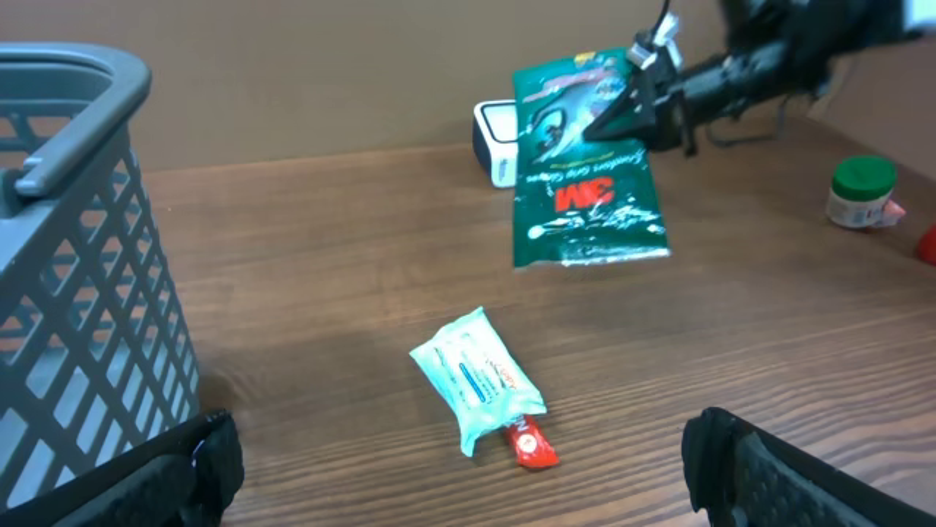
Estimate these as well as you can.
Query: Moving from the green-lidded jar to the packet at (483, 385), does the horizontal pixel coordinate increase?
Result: no
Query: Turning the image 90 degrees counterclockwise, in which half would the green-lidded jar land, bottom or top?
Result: top
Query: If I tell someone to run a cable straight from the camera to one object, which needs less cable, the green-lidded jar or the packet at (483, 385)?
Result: the packet
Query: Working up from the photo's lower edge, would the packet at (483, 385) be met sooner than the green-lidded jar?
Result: yes
